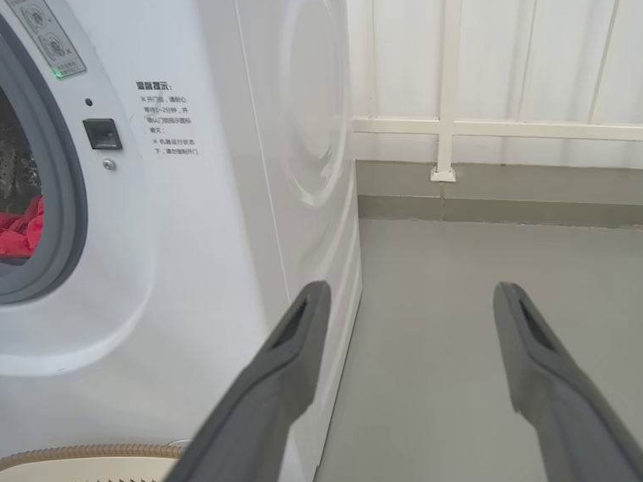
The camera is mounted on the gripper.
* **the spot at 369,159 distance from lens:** 120.1 centimetres.
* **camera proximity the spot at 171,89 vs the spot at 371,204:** The spot at 171,89.
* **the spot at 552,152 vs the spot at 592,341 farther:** The spot at 552,152.
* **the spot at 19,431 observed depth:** 54.4 centimetres.
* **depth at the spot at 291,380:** 7.7 centimetres.
